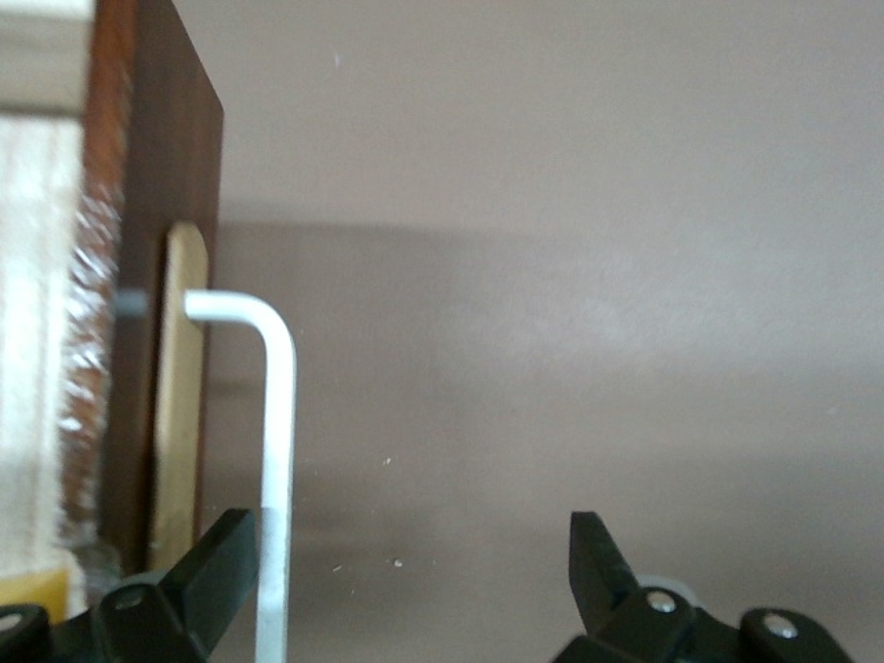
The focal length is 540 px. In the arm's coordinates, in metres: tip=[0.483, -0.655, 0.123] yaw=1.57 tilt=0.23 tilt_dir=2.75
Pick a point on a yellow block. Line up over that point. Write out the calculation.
Yellow block: at (44, 587)
Spot straight below the gripper: (407, 481)
Offset right in the picture ≈ -0.089 m
Offset up in the picture ≈ -0.001 m
Picture right, in the arm's axes = (cos(yaw), sin(yaw)) = (cos(1.57), sin(1.57)) = (0.001, 1.000)
Picture up, in the arm's axes = (-sin(yaw), cos(yaw)) = (-1.000, 0.001)
Move = offset right × picture right + offset up × picture up = -0.089 × (0.001, 1.000) + (-0.001) × (-1.000, 0.001) = (0.001, -0.089) m
Target = tip + move = (0.483, -0.655) + (0.001, -0.089) = (0.484, -0.744) m
Distance to move = √(0.001² + (-0.089)²) = 0.089 m
Lined up to begin with (within 0.02 m)? 0.089 ≥ 0.02, so no
